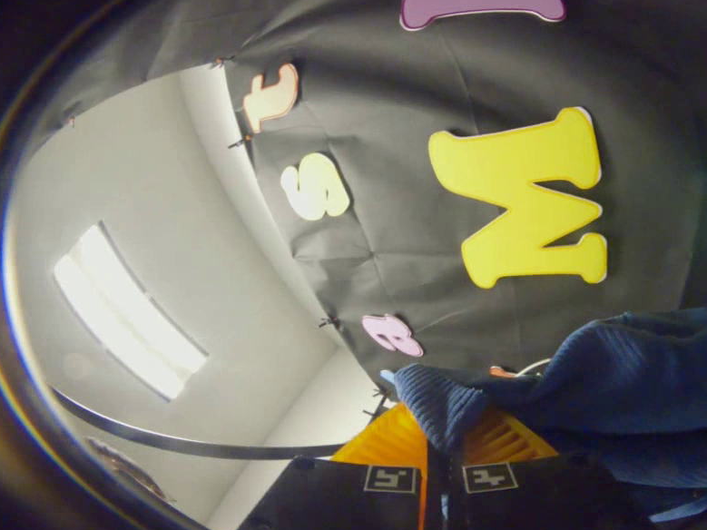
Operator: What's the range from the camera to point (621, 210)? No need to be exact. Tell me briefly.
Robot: The distance from the camera to point (621, 210) is 293 millimeters.
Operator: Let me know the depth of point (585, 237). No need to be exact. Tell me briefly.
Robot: Point (585, 237) lies at roughly 357 millimeters from the camera.
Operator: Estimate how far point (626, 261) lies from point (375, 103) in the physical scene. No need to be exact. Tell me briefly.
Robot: distance from point (375, 103) to point (626, 261) is roughly 589 millimeters
